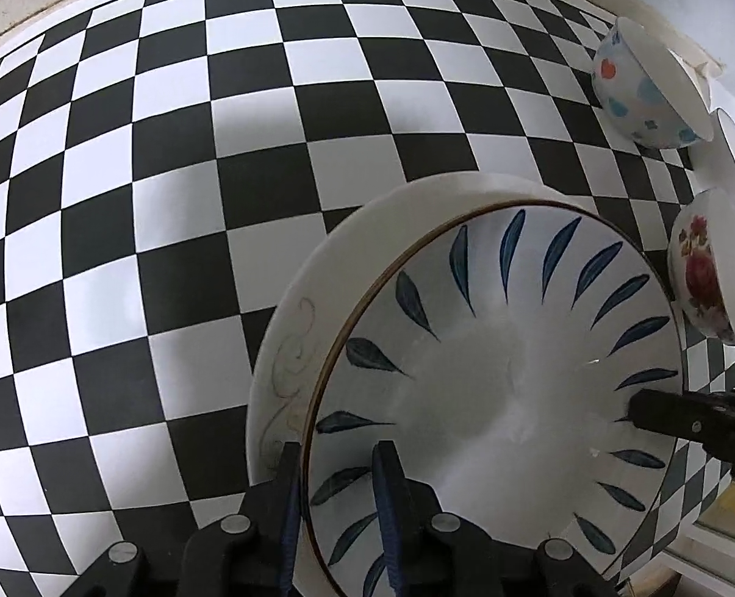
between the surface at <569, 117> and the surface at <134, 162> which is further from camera The surface at <569, 117>
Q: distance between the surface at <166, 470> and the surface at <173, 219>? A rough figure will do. Approximately 12 cm
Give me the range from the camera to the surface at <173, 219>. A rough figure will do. Approximately 15 cm
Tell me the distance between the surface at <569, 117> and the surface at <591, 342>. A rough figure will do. Approximately 17 cm
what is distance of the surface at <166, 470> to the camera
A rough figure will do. Approximately 14 cm
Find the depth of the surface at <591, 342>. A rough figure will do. Approximately 16 cm
